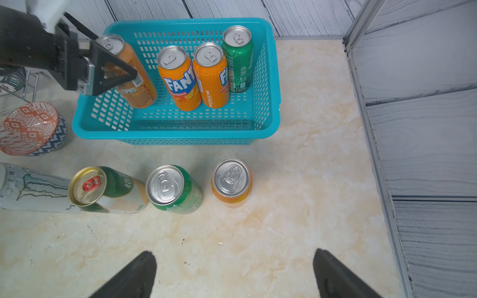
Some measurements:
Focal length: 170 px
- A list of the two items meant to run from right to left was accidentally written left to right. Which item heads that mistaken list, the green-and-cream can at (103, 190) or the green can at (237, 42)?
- the green-and-cream can
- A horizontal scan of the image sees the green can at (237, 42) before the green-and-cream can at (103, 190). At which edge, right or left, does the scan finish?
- left
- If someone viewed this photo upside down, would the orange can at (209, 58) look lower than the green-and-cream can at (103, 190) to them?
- yes
